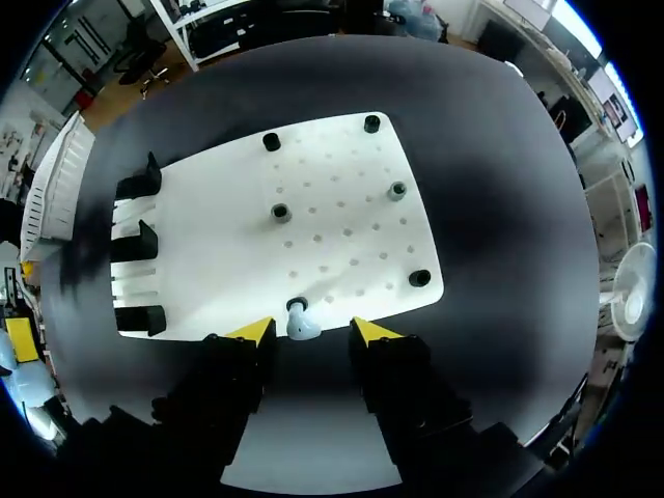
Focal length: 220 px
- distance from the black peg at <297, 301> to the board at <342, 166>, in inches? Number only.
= 3.9
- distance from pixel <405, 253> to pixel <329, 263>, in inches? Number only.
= 2.0
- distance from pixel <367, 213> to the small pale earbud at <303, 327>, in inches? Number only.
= 3.4
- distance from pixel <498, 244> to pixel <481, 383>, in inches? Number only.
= 4.8
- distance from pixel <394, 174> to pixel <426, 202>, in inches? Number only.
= 1.3
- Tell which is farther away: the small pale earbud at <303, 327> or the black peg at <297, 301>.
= black peg
